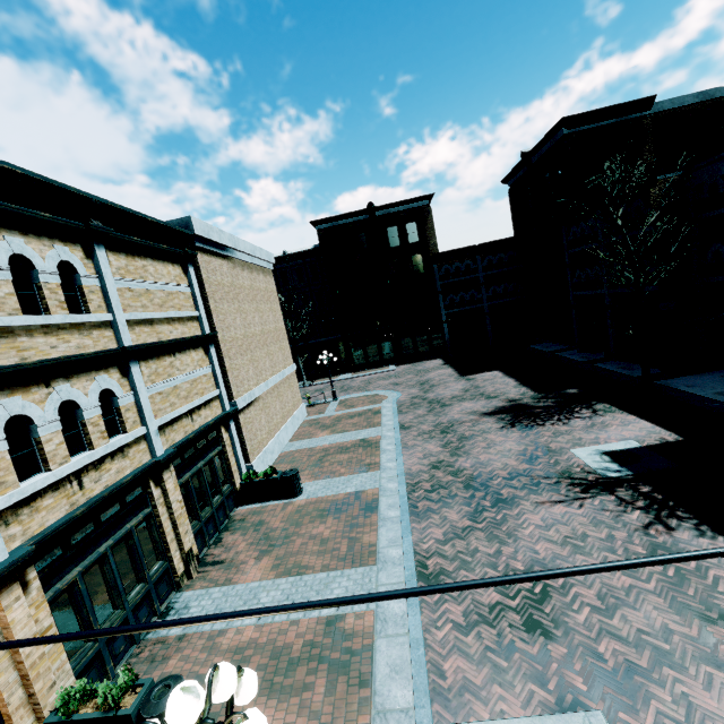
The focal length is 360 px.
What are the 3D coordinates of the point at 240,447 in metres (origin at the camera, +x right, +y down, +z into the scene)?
(-4.86, 3.42, 14.48)

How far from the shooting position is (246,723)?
7.92 feet

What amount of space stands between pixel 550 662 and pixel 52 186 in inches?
494

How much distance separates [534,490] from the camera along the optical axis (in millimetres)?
10531

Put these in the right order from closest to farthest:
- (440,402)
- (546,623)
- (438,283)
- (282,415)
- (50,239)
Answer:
1. (546,623)
2. (50,239)
3. (282,415)
4. (440,402)
5. (438,283)

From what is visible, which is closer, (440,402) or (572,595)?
(572,595)

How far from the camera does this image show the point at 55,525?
6.23 meters

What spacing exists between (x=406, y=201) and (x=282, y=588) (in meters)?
32.6

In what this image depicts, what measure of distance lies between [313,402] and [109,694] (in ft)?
70.6

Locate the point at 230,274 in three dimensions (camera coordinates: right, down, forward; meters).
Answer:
(-5.85, -3.89, 16.06)

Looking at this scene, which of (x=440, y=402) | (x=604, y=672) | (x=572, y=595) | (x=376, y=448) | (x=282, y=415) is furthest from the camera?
(x=440, y=402)

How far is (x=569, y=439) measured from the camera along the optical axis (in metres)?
13.2

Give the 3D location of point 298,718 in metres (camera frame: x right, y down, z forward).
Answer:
(-0.99, 5.55, 5.63)

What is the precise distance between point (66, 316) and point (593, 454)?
1481 cm

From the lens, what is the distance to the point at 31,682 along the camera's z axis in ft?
17.9

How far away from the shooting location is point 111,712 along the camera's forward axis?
540 centimetres

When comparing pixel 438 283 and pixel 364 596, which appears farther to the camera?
pixel 438 283

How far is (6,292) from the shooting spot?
20.7 feet

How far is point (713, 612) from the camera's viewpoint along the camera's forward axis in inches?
239

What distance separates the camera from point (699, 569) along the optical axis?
6.91 metres

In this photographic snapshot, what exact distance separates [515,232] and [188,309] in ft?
103

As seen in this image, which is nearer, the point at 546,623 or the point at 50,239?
the point at 546,623

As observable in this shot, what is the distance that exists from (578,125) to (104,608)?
3150 centimetres
